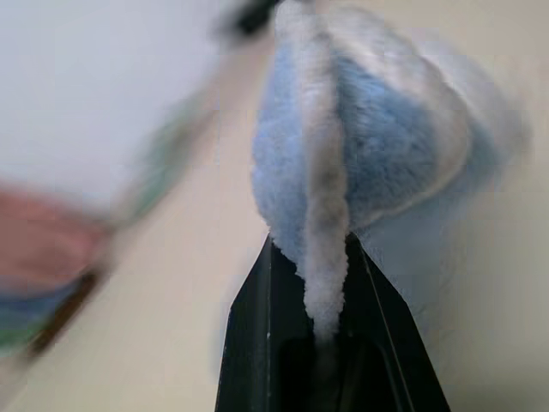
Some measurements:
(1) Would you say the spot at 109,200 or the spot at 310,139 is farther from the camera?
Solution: the spot at 109,200
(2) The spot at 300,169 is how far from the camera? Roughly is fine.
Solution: 6cm
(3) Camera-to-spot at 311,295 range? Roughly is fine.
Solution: 6cm
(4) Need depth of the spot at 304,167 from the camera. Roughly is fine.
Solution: 6cm
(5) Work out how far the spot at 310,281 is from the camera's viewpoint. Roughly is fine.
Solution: 6cm
